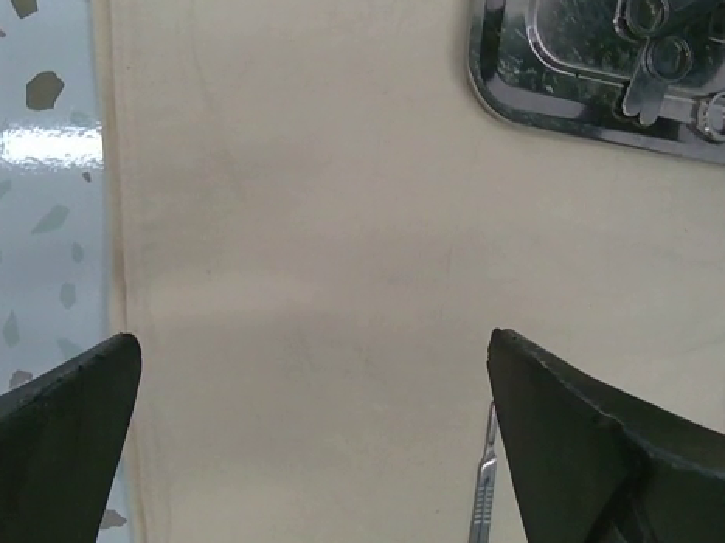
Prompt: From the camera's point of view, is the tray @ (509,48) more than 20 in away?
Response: no

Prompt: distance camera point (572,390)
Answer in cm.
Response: 10.4 cm, roughly.

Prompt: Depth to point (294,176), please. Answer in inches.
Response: 11.4 in, roughly.

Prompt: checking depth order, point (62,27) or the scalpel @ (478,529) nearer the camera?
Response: Point (62,27), it seems.

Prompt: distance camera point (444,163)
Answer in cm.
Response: About 30.6 cm.

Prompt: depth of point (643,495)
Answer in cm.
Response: It's 7.7 cm away.

